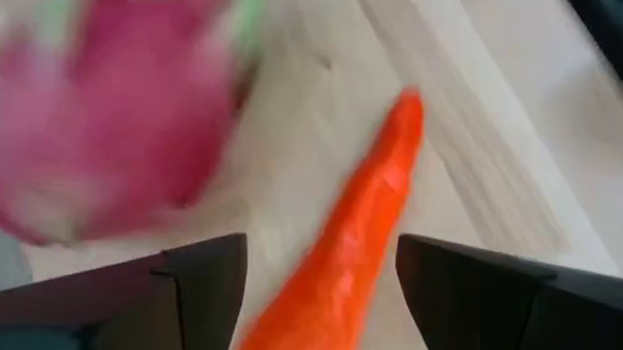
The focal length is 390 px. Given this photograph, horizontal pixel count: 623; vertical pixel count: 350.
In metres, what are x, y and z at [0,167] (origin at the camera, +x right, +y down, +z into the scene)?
(-0.097, -0.003, 0.116)

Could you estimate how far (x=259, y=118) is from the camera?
201 mm

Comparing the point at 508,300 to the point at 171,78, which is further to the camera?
the point at 171,78

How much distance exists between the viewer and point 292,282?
6.84 inches

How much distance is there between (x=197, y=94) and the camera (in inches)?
5.00

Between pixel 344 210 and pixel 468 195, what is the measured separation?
5.8 cm

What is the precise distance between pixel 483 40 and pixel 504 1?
0.083ft

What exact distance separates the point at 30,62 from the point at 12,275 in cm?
13.0

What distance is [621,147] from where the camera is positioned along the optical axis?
0.18 m

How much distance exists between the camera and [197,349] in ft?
0.21

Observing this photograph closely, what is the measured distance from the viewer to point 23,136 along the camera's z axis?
11.1 cm

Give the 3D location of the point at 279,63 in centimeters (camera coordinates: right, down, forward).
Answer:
(-1.7, -5.9, 20.9)

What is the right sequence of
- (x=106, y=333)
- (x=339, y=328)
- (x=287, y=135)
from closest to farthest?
(x=106, y=333)
(x=339, y=328)
(x=287, y=135)

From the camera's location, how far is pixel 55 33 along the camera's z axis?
4.41 inches

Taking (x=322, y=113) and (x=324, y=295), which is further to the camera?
(x=322, y=113)

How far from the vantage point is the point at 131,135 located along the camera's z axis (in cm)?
11.7

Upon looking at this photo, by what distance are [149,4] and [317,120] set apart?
0.310 ft

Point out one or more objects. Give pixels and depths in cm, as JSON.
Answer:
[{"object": "orange-red tapered toy carrot", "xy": [340, 269], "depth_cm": 16.9}]
